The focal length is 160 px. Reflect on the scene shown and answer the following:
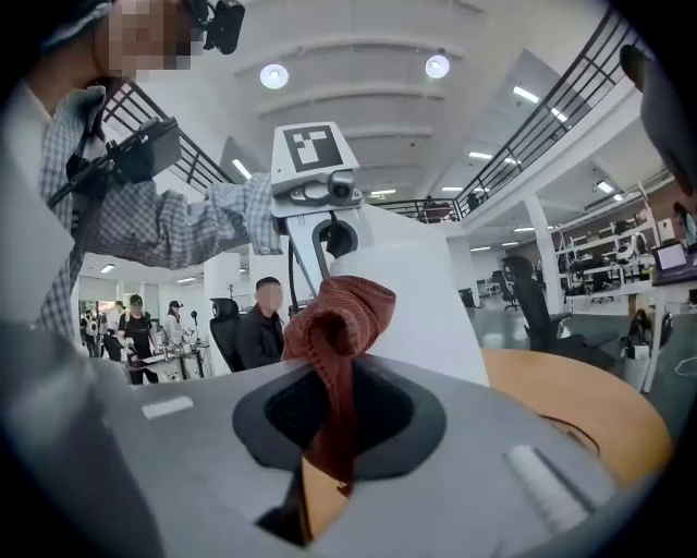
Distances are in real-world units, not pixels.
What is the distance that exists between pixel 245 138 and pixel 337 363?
16.114 feet

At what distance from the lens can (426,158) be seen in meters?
4.097

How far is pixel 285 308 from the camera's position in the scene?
2506 millimetres

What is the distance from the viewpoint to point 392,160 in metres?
4.316

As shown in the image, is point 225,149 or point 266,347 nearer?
point 266,347

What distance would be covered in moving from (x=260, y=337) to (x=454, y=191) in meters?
6.707

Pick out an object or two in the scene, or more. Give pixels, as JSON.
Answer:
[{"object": "railed mezzanine", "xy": [555, 109]}]

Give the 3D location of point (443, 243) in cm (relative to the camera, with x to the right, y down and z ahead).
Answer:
(187.1, -58.8, 283.8)

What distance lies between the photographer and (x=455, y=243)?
180.12 inches

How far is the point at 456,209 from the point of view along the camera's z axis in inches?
169.16

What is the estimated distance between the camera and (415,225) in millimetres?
2868

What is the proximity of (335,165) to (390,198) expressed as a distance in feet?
19.780

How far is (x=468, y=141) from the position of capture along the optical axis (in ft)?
10.246

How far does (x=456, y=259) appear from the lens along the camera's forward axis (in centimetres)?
453.2

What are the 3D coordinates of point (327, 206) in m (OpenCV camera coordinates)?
(-0.020, -0.071, 0.165)

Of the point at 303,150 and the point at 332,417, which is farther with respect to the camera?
the point at 303,150

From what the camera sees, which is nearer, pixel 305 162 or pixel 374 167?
pixel 305 162

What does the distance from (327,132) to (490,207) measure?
186.35 inches
